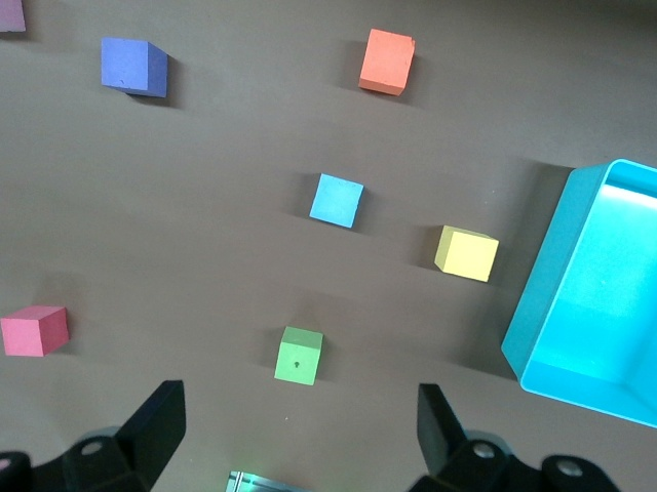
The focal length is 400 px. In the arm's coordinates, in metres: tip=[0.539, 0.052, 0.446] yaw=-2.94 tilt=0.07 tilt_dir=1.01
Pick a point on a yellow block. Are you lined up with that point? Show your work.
Yellow block: pixel (466, 251)
Where the gripper would land: (335, 237)
Error right in the picture ≈ 0.181 m
Error up in the picture ≈ -0.013 m
Picture right, in the arm's axes = (cos(yaw), sin(yaw)) = (cos(-2.94), sin(-2.94)) = (-0.980, -0.200)
Picture up, in the arm's axes = (-sin(yaw), cos(yaw)) = (0.200, -0.980)
Move = error right × picture right + error up × picture up = 0.181 × (-0.980, -0.200) + (-0.013) × (0.200, -0.980) = (-0.180, -0.023) m
New position = tip + move = (0.539, 0.052) + (-0.180, -0.023) = (0.359, 0.029) m
Length of the move = √((-0.180)² + (-0.023)²) = 0.181 m
Lined up (within 0.02 m)? 0.181 ≥ 0.02, so no
